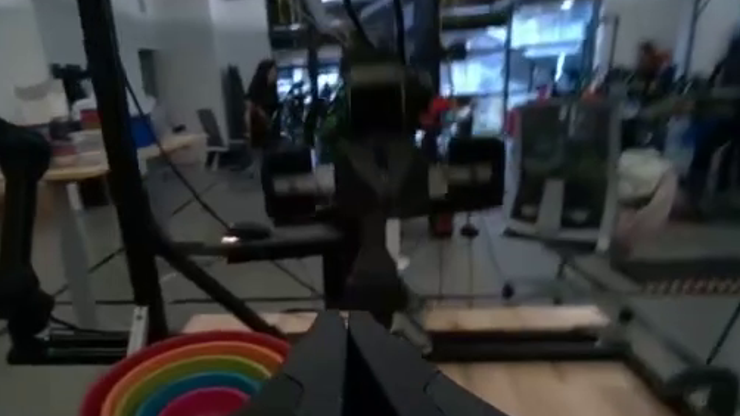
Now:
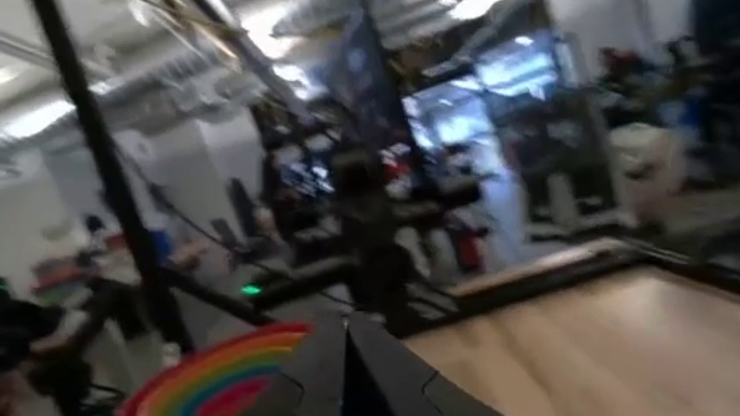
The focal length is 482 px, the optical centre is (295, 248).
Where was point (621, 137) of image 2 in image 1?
[628, 163]
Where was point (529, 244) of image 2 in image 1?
[505, 237]
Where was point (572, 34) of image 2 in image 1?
[615, 16]
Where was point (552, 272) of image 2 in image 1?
[530, 337]
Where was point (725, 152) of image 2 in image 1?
[710, 187]
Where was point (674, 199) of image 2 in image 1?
[650, 233]
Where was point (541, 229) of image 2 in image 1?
[521, 226]
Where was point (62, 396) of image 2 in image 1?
[19, 324]
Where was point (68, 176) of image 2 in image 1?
[54, 16]
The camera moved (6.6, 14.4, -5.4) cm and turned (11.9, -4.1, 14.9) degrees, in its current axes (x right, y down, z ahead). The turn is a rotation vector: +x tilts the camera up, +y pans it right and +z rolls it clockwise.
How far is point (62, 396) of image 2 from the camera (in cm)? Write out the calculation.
In image 1: (19, 324)
Lens distortion: small
With the camera's turn undone = (19, 324) rotated by (-11.9, 4.1, -14.9) degrees = (88, 494)
Shift in y = 494 - 396 = 98 px
Pixels from centre = 494 - 248 = 246 px
Depth = (focal length · move down - pixels from centre · move ahead) / shift = (482 · 14.4 - 246 · (-5.4)) / 98 = (6940.8 - (-1328.4)) / 98 = 8269.2 / 98 = 84.4 cm
